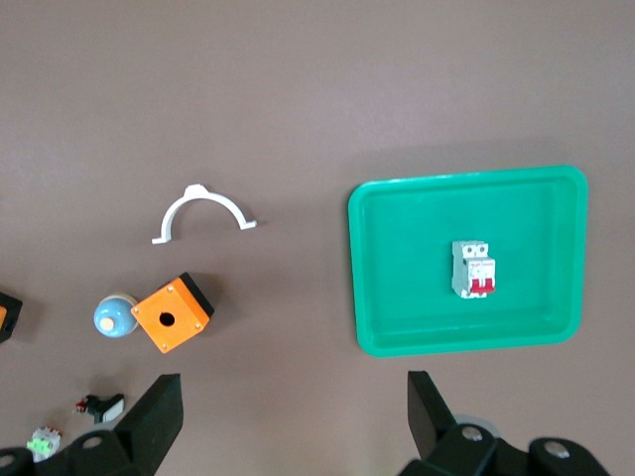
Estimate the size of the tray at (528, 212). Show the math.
Real span ≈ 32.7 cm
Edge pixels: (353, 271), (583, 252)
Apparent span = √((583 - 353)² + (271 - 252)²) = 231 px
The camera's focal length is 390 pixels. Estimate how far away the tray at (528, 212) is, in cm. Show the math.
Distance = focal length × real span / apparent span = 390 × 32.7 / 231 = 55.2 cm
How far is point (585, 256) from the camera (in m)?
0.570
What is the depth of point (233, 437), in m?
0.636
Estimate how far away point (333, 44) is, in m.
0.512
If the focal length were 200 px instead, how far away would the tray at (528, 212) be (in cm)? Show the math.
Distance = focal length × real span / apparent span = 200 × 32.7 / 231 = 28.3 cm
